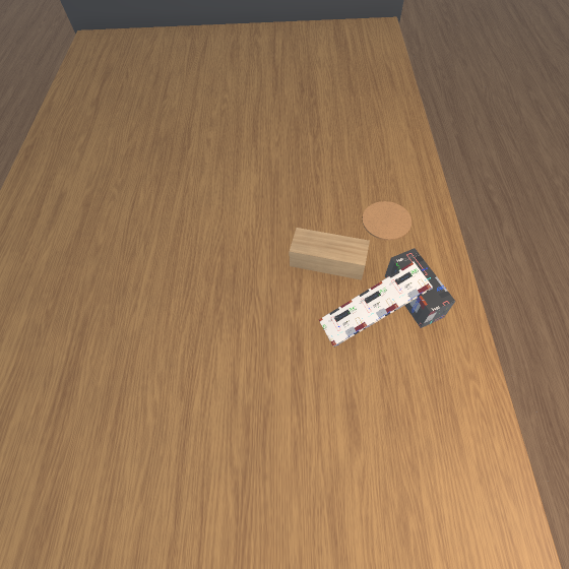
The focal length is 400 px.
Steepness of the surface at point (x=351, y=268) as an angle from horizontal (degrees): 89
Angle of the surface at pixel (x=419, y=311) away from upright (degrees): 0
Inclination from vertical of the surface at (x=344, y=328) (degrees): 68
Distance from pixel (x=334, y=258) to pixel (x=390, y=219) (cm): 17.8
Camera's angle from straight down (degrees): 31
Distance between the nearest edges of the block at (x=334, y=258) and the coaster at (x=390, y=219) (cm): 4.9
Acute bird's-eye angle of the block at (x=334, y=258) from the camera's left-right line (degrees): 14
